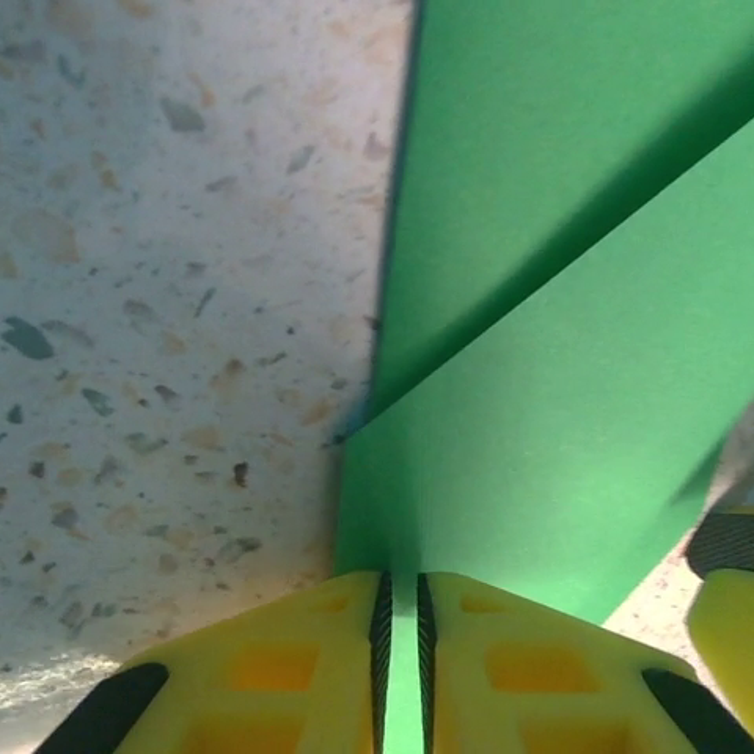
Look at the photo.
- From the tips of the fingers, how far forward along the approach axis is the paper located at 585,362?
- 1.2 inches.
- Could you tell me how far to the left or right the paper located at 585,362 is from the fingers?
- Right 1.2 inches.
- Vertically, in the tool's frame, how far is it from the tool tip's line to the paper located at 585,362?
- Up 1.0 inches.
